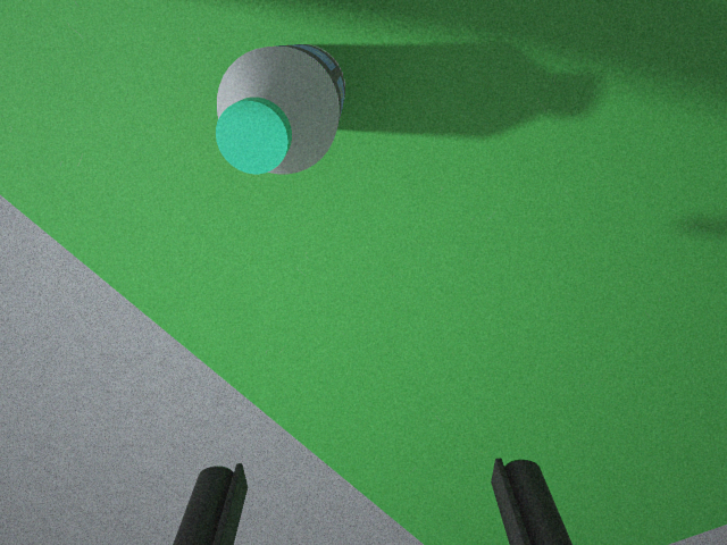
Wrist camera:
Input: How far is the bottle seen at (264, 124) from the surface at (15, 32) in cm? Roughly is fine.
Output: Measured in 3D, the distance from the bottle seen at (264, 124) to the surface at (15, 32) is 32 cm.
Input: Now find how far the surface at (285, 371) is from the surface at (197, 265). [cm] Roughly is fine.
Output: A straight line from the surface at (197, 265) to the surface at (285, 371) would be 17 cm long.
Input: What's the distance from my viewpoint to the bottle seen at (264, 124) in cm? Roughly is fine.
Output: The picture puts the bottle seen at (264, 124) at a depth of 17 cm.
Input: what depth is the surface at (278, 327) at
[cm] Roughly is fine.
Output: Seen from the camera, the surface at (278, 327) lies at a depth of 49 cm.
